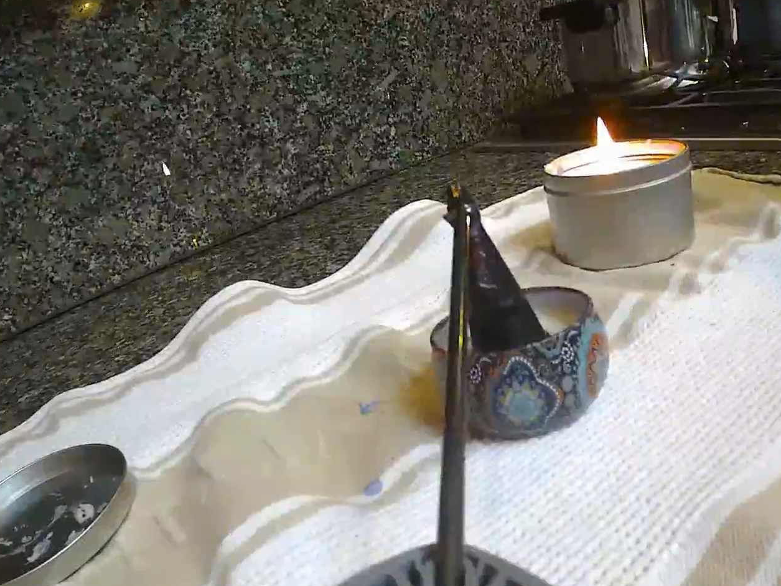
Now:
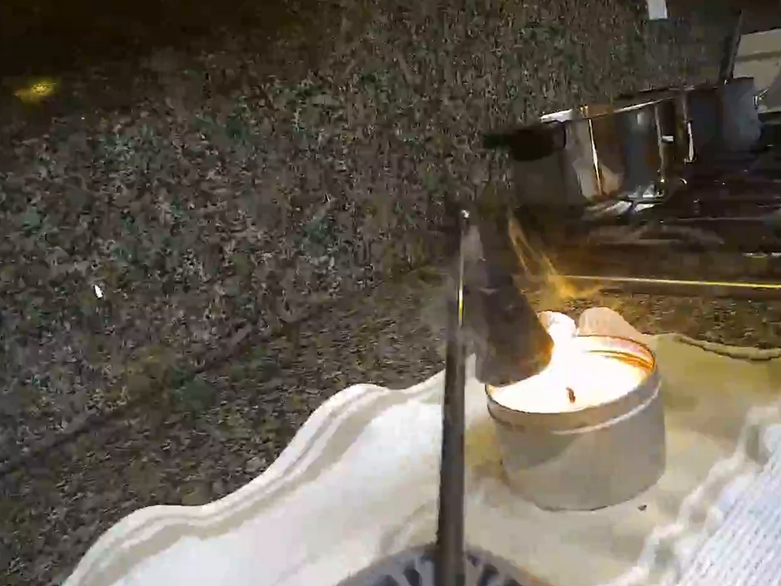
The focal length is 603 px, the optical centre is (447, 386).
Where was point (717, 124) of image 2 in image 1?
[763, 24]
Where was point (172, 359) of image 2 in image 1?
[248, 209]
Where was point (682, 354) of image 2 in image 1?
[714, 179]
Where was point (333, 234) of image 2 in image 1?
[394, 105]
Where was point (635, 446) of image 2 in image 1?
[667, 217]
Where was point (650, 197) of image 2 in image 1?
[694, 74]
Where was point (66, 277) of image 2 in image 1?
[158, 123]
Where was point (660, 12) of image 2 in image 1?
out of view
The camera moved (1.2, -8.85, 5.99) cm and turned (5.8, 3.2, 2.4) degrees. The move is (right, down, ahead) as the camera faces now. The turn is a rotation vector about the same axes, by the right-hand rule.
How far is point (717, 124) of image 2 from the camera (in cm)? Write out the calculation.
Match in image 1: (763, 24)
Lens distortion: too large to triangulate
Depth by eye ≈ 76.8 cm
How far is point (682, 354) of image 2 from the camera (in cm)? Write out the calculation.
Match in image 1: (714, 179)
Lens distortion: too large to triangulate
Depth by eye ≈ 36.8 cm
